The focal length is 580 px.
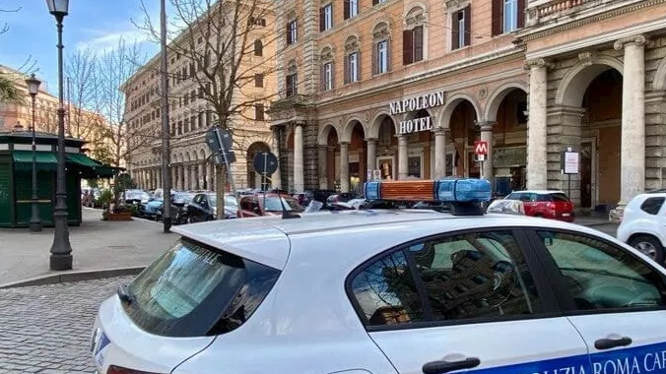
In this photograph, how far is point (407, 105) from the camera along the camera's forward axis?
3369cm

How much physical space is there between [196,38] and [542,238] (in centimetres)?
3133

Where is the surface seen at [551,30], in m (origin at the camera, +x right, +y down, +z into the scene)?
(9.01, -6.45, 23.91)

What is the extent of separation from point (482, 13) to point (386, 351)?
29521 mm

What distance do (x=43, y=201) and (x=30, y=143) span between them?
2.13 metres

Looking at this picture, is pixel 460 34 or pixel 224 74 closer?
pixel 224 74

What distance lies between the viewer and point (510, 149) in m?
31.1

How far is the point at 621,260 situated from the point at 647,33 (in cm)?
2076

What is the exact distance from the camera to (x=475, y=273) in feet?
8.27

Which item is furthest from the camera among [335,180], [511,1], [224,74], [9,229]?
[335,180]

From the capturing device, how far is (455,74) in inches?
1203

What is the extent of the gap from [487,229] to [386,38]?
34.9 meters

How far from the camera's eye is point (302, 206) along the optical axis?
1109 inches

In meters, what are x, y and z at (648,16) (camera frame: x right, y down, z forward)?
(11.15, -6.01, 20.35)

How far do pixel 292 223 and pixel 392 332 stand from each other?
81 centimetres

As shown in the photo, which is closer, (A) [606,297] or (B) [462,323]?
(B) [462,323]

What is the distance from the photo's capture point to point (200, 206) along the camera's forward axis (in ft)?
84.9

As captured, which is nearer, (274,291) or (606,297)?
(274,291)

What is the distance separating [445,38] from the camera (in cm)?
3154

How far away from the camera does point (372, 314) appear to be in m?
2.18

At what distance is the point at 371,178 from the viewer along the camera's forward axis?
3609 centimetres

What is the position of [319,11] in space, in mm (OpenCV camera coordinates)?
(-900, -12824, 43259)

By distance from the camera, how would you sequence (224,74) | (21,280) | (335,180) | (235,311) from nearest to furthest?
(235,311) < (21,280) < (224,74) < (335,180)
